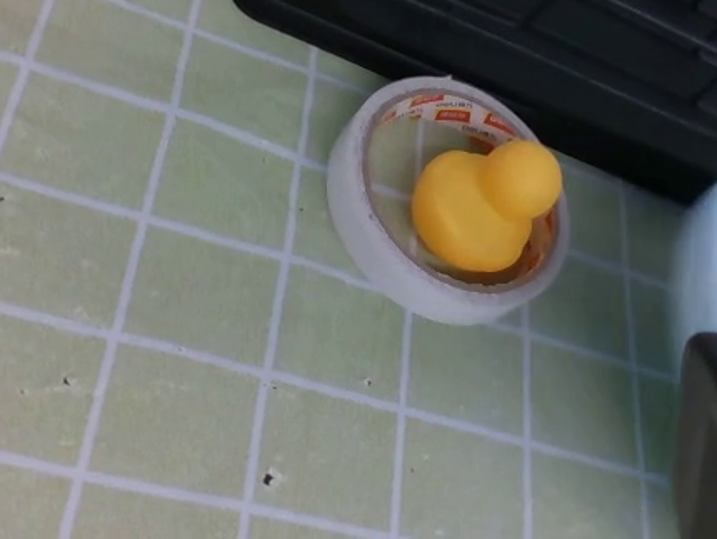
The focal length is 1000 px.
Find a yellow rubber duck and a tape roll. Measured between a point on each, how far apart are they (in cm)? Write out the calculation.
Yellow rubber duck: at (476, 206), depth ≈ 35.4 cm
Tape roll: at (394, 262), depth ≈ 33.7 cm
Gap in the image plane ≈ 3.4 cm
Depth gap = 35.4 - 33.7 = 1.7 cm
Distance = √(gap in the image plane² + depth gap²) = √(3.4² + 1.7²) = 3.8 cm
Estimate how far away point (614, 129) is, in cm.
41.3
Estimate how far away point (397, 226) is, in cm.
36.1
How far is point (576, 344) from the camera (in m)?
0.372
